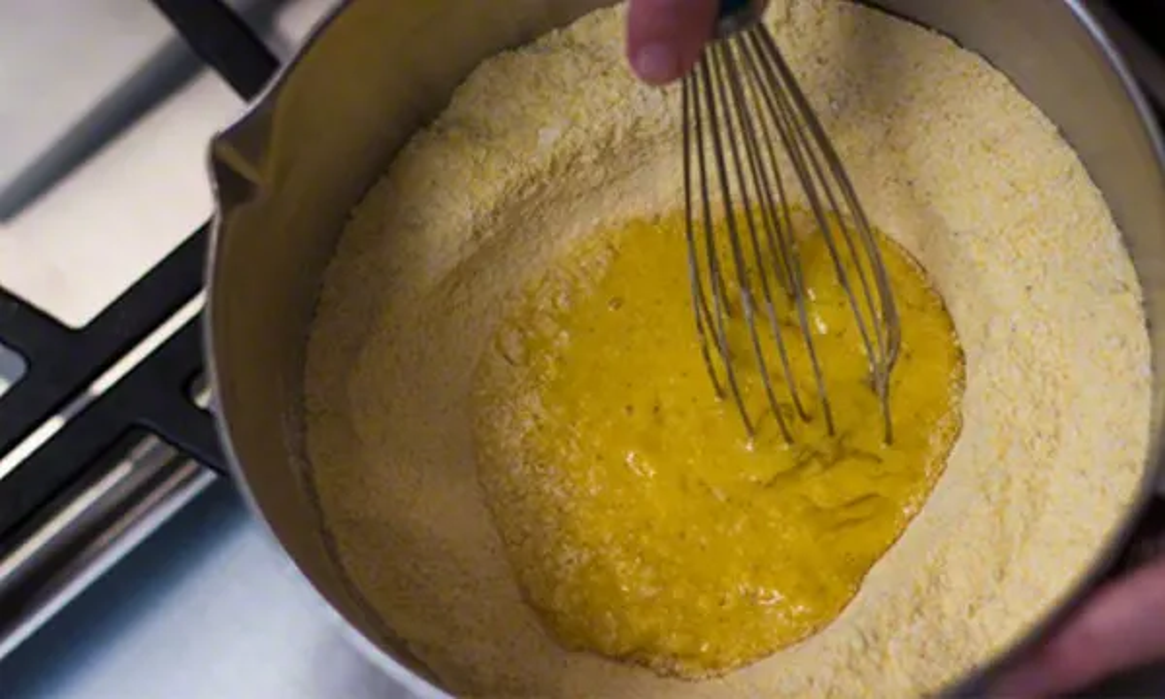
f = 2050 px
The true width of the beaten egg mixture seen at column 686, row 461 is 14 cm.
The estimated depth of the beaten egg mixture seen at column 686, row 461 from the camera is 60 cm.
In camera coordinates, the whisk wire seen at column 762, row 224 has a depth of 63 cm.
